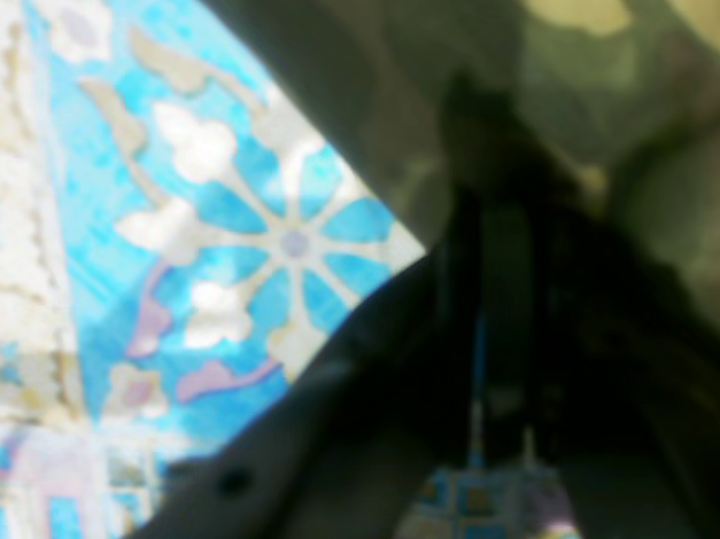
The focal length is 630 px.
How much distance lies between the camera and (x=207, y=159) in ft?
0.424

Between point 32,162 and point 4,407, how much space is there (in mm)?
54

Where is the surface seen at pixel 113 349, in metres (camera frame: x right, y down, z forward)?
(-0.049, 0.017, 0.143)

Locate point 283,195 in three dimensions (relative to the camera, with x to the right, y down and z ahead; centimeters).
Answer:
(-1.4, -1.4, 12.8)

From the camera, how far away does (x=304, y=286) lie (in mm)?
132

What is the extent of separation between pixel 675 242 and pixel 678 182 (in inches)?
0.45

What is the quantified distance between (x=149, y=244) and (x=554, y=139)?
82 mm

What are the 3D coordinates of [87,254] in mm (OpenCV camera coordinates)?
(-52, -3, 138)

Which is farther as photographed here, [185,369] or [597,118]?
[185,369]

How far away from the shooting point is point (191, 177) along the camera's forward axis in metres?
0.131

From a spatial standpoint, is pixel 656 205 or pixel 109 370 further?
pixel 109 370

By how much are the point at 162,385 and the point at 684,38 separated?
0.124 metres

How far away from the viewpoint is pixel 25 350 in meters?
0.147

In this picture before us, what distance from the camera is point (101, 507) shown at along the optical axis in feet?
0.505

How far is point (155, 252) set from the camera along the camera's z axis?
13.6cm

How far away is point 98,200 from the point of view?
135 millimetres

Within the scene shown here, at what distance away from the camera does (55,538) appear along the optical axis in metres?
0.158

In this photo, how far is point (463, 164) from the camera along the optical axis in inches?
4.52

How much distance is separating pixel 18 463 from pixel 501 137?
126mm
